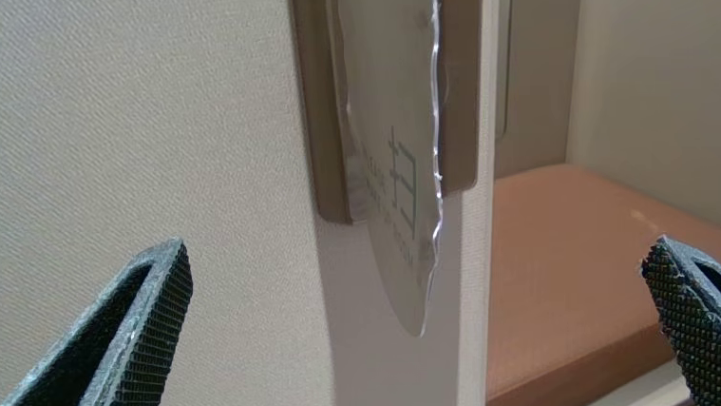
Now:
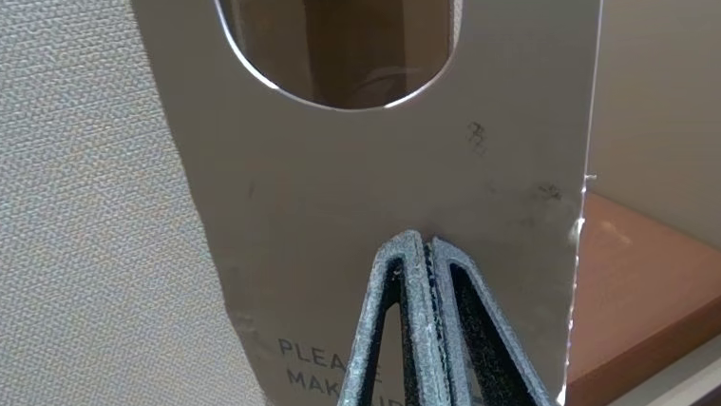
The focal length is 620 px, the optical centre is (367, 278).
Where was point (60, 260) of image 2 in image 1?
[161, 108]
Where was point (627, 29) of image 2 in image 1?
[658, 25]
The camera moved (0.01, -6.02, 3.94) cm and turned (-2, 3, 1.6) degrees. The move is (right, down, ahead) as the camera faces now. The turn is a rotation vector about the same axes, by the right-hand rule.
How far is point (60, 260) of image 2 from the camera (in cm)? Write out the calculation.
Same point in image 1: (161, 108)
Lens distortion: small
With the camera's turn undone = (161, 108) rotated by (2, -3, -1.6) degrees = (117, 87)
Parallax in y = 87 - 260 = -173 px
Pixels from centre = 87 - 278 = -191 px
Depth = (focal length * move down - pixels from centre * move ahead) / parallax = (620 * (-6.02) - (-191) * 3.94) / (-173) = (-3732.4 - (-752.54)) / (-173) = -2979.86 / (-173) = 17.2 cm
